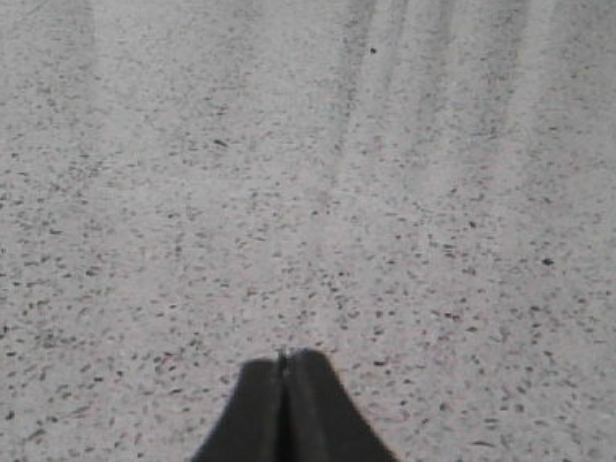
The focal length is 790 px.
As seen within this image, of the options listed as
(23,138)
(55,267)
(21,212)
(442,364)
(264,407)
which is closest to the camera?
(264,407)

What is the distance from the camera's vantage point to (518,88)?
361 mm

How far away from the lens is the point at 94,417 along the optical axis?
0.19 metres

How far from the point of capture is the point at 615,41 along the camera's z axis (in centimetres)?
41.7

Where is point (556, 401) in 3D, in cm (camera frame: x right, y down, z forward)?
(6.2, 4.2, 20.2)

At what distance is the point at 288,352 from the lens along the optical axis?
0.21 meters

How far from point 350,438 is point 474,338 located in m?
0.14

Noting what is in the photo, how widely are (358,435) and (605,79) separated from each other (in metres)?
0.33

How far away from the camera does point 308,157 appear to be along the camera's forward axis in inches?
11.69

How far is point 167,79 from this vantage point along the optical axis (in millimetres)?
349

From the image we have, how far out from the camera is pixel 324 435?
0.294 ft

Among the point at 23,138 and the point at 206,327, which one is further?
the point at 23,138

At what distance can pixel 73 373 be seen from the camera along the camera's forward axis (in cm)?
20.1

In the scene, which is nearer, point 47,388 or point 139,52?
point 47,388

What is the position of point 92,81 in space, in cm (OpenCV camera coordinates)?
(-9.4, -6.6, 34.3)

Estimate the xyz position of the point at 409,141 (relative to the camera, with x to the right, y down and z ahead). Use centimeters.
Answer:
(4.0, -3.5, 31.2)

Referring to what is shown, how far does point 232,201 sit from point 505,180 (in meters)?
0.10

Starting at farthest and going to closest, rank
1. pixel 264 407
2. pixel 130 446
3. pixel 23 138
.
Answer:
pixel 23 138 → pixel 130 446 → pixel 264 407

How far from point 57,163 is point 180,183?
0.05 metres

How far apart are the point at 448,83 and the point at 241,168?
123mm

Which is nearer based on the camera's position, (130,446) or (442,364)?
(130,446)

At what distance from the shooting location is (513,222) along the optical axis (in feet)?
0.88

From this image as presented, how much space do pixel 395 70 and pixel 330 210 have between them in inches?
5.03
